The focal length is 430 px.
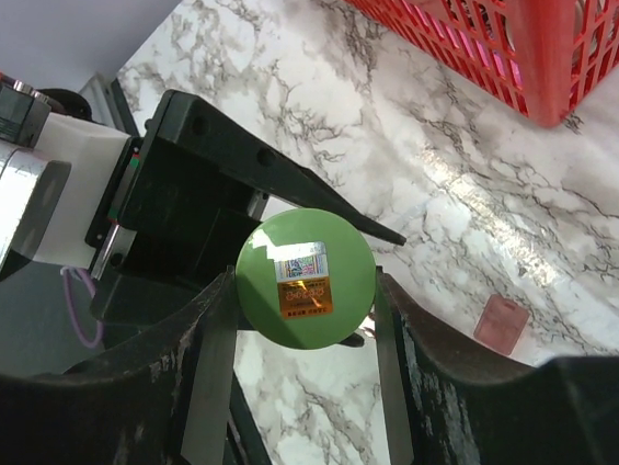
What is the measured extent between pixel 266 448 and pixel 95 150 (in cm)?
32.4

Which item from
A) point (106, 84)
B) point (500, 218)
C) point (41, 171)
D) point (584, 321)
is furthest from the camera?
point (106, 84)

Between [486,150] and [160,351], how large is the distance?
341 millimetres

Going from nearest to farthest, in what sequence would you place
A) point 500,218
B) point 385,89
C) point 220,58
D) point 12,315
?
point 500,218 → point 385,89 → point 220,58 → point 12,315

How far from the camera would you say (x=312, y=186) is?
20.0 centimetres

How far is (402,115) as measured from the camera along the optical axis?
0.410 m

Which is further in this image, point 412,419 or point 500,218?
point 500,218

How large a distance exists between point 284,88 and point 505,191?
278mm

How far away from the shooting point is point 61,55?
2.215 ft

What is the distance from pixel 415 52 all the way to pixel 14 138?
0.378 m

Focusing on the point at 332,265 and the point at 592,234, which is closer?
the point at 332,265

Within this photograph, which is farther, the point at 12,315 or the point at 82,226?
the point at 12,315

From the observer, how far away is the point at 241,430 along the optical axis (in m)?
0.417

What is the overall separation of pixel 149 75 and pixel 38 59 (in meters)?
0.179

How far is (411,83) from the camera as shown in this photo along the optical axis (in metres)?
0.413

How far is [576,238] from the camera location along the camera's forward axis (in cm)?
30.9

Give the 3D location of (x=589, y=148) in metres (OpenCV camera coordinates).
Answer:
(0.216, -0.064, 0.319)

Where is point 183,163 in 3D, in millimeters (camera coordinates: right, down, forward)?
(-55, -30, 190)

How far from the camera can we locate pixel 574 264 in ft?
1.002

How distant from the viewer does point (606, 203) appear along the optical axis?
30.4 cm

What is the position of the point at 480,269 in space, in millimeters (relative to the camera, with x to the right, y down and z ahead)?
(137, 29, 339)

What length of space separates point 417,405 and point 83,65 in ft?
2.608

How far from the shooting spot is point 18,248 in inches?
5.37
